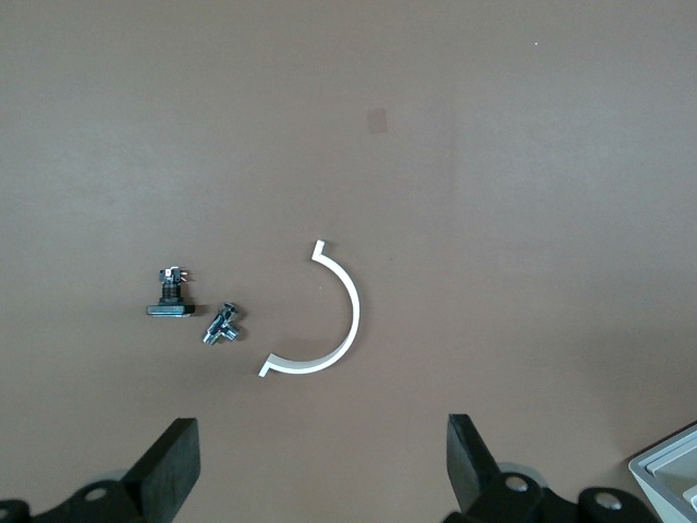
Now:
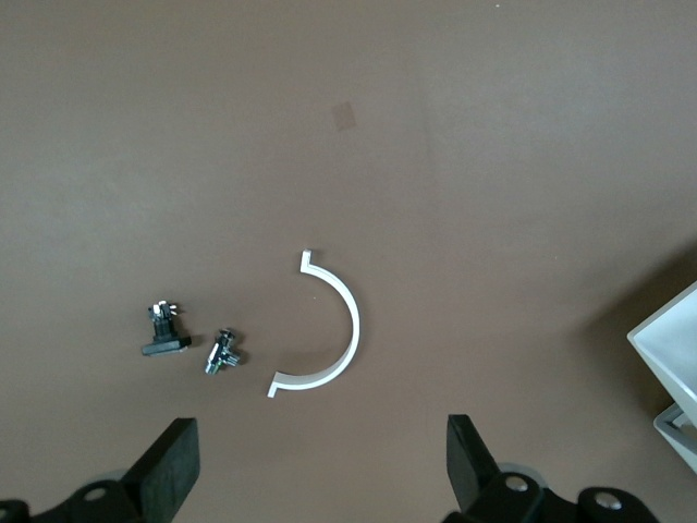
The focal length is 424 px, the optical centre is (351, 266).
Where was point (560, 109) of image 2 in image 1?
[580, 147]
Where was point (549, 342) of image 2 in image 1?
[538, 368]
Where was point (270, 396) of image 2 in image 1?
[261, 375]
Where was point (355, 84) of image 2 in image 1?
[393, 93]
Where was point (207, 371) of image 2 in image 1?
[205, 340]
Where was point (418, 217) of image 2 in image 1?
[432, 226]
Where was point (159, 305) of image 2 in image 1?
[171, 270]
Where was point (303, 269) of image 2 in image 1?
[314, 258]
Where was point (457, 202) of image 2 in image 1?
[471, 218]
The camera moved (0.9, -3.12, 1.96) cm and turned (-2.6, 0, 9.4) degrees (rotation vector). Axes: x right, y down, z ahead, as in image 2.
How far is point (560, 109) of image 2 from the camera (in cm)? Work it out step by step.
Match in image 1: (580, 147)
Lens distortion: small
Corrected for the turn = (580, 147) rotated by (2.6, 0, -9.4) degrees = (559, 89)
Disparity in y = 89 − 109 = -20 px
Pixels from centre = 89 − 266 = -177 px
Depth = (focal length × move down − pixels from centre × move ahead) ÷ disparity = (424 × (-3.12) − (-177) × 1.96) ÷ (-20) = (-1322.88 − (-346.92)) ÷ (-20) = -975.96 ÷ (-20) = 48.8 cm
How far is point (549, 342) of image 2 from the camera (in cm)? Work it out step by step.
Match in image 1: (538, 368)
Lens distortion: small
Corrected for the turn = (538, 368) rotated by (2.6, 0, -9.4) degrees = (549, 316)
Disparity in y = 316 − 342 = -26 px
Pixels from centre = 316 − 266 = 50 px
Depth = (focal length × move down − pixels from centre × move ahead) ÷ disparity = (424 × (-3.12) − 50 × 1.96) ÷ (-26) = (-1322.88 − 98) ÷ (-26) = -1420.88 ÷ (-26) = 54.6 cm
